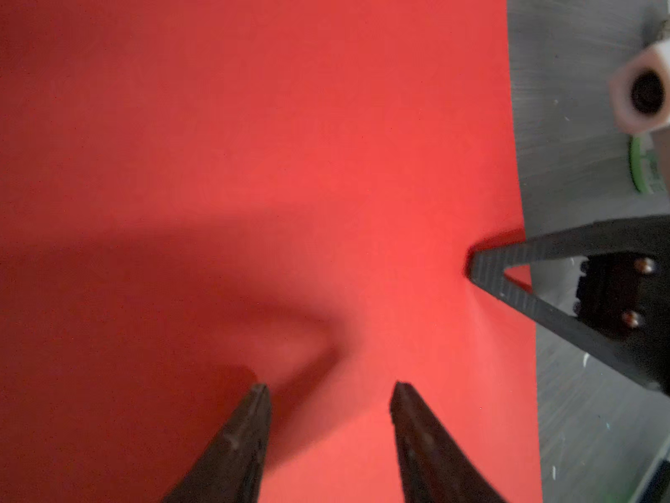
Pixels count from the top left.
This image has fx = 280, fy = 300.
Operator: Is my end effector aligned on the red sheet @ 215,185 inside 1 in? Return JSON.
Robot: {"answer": false}
